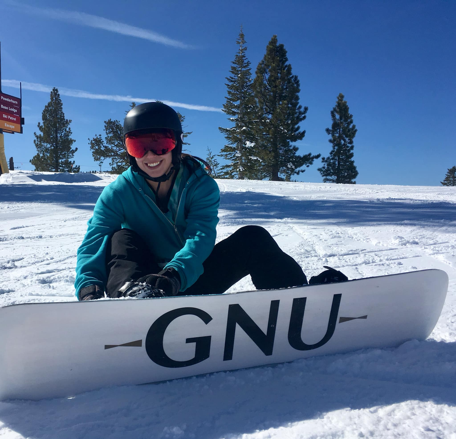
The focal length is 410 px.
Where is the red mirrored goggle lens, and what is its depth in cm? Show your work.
Location: (149, 144)
Opposite edges: (125, 145), (175, 142)
Size in pixels = √((175 − 125)² + (145 − 142)²) = 50 px
True size ≈ 18.0 cm
Distance = focal length × true size ÷ size in pixels = 410 × 18.0 ÷ 50 = 147.6 cm
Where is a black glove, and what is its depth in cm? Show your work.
Location: (153, 285)
Opposite edges: (119, 292), (180, 280)
Size in pixels = √((180 − 119)² + (292 − 280)²) = 62 px
True size ≈ 18.6 cm
Distance = focal length × true size ÷ size in pixels = 410 × 18.6 ÷ 62 = 123.0 cm
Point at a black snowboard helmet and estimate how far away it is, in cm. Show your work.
Location: (153, 124)
Opposite edges: (147, 102), (167, 179)
Size in pixels = √((167 − 147)² + (179 − 102)²) = 80 px
True size ≈ 29.6 cm
Distance = focal length × true size ÷ size in pixels = 410 × 29.6 ÷ 80 = 151.7 cm
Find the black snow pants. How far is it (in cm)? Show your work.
Location: (217, 265)
Opposite edges: (106, 262), (298, 263)
Size in pixels = √((298 − 106)² + (263 − 262)²) = 192 px
True size ≈ 66.7 cm
Distance = focal length × true size ÷ size in pixels = 410 × 66.7 ÷ 192 = 142.4 cm
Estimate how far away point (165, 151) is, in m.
1.469
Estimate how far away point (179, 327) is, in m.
1.148
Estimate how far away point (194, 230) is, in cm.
144.4
